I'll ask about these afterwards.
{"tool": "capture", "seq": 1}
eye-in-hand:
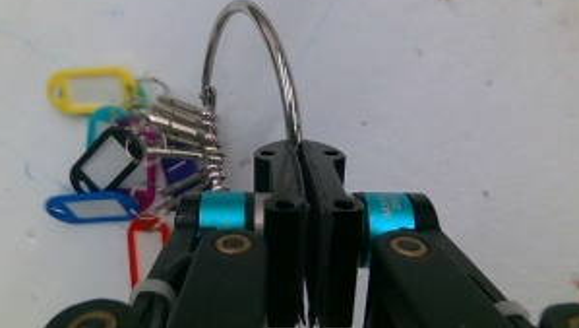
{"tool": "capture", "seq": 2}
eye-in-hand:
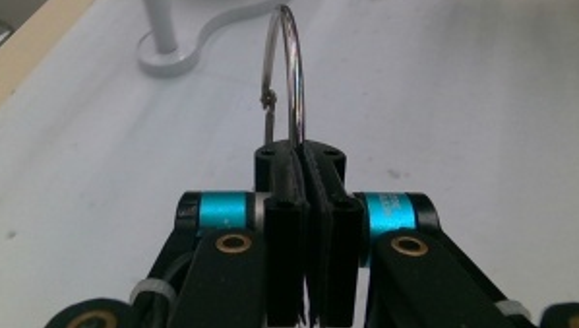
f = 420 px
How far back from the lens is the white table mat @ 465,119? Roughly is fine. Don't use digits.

thirty-six centimetres

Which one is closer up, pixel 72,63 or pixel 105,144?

pixel 105,144

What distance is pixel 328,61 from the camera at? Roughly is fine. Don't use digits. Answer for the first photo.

nineteen centimetres

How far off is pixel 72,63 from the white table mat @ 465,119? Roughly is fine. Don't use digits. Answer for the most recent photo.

thirty-six centimetres

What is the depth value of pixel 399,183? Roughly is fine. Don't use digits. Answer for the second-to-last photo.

nineteen centimetres

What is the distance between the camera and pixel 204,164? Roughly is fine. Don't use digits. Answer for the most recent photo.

thirty-three centimetres

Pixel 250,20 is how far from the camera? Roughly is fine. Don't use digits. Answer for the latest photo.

forty-three centimetres

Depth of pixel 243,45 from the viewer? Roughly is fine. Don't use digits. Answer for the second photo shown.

forty centimetres

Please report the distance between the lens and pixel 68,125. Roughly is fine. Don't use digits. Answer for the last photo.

thirty-four centimetres

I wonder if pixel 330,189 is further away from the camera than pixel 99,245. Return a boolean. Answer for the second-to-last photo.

false

